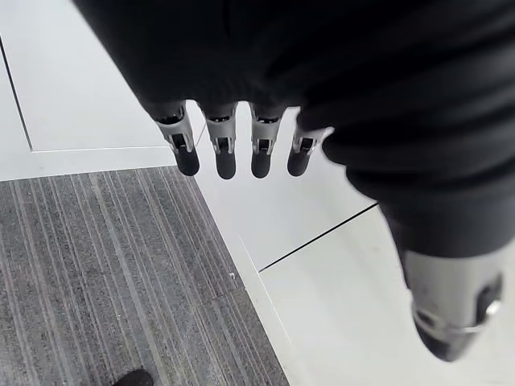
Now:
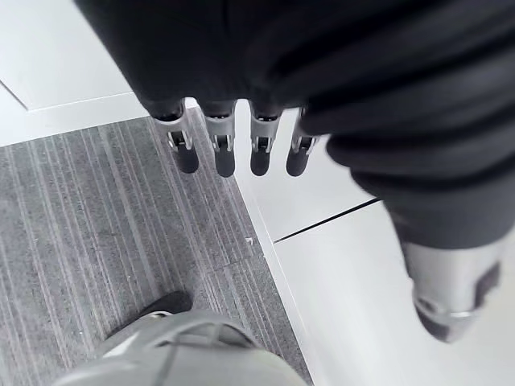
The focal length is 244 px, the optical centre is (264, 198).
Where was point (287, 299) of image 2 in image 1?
[270, 324]
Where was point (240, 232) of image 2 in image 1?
[223, 268]
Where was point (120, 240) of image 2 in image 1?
[110, 279]
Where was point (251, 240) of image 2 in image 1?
[233, 274]
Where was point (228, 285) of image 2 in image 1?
[217, 317]
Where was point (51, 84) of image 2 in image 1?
[84, 130]
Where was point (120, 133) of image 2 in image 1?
[110, 180]
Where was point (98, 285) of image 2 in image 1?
[85, 327]
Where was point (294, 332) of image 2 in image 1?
[277, 358]
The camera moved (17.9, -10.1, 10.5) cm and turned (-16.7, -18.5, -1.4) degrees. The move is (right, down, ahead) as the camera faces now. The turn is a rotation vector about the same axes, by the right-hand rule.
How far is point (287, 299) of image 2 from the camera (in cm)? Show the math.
Match in image 1: (270, 324)
Lens distortion: small
With the camera's turn undone = (270, 324) rotated by (16.7, 18.5, 1.4) degrees = (346, 249)
Shift in x = 346 − 287 = 59 px
Pixels from centre = 346 − 264 = 82 px
Depth = (focal length × move right − pixels from centre × move ahead) ÷ shift = (244 × 17.9 − 82 × 10.5) ÷ 59 = (4367.6 − 861) ÷ 59 = 3506.6 ÷ 59 = 59.4 cm
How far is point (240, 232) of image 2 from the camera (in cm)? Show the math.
Match in image 1: (223, 268)
Lens distortion: small
With the camera's turn undone = (223, 268) rotated by (16.7, 18.5, 1.4) degrees = (302, 194)
Shift in x = 302 − 240 = 62 px
Pixels from centre = 302 − 264 = 38 px
Depth = (focal length × move right − pixels from centre × move ahead) ÷ shift = (244 × 17.9 − 38 × 10.5) ÷ 62 = (4367.6 − 399) ÷ 62 = 3968.6 ÷ 62 = 64.0 cm
